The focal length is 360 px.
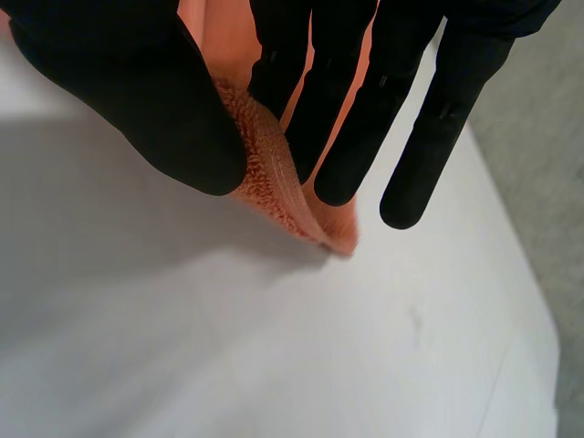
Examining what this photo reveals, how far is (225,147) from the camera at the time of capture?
80mm

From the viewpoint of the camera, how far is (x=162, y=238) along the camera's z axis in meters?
0.151

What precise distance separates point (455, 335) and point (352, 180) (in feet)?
0.806

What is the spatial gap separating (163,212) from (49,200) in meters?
0.042

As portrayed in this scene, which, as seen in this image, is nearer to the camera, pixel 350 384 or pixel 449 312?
pixel 350 384

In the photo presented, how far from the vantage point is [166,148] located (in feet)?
0.235

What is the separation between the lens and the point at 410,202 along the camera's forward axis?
4.60 inches

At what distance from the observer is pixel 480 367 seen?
323 mm

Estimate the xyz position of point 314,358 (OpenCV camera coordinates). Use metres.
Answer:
(0.013, 0.075, 0.189)

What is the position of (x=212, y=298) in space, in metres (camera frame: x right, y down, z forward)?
(-0.034, 0.037, 0.158)

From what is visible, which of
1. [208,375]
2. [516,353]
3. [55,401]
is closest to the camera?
[55,401]

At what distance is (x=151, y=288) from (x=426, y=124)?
0.386 ft

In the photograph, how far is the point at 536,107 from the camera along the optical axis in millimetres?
503

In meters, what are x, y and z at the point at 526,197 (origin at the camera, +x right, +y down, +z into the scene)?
(0.360, -0.028, 0.541)

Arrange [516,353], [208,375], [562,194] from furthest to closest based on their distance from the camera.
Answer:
1. [562,194]
2. [516,353]
3. [208,375]

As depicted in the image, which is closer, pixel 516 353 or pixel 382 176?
pixel 382 176

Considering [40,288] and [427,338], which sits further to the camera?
[427,338]

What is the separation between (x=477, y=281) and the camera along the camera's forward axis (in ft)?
1.259

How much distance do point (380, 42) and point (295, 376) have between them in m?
0.150

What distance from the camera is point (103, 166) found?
14.3 centimetres

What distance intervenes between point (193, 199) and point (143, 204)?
25 millimetres

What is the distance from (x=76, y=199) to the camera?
0.133m

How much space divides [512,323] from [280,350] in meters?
0.371
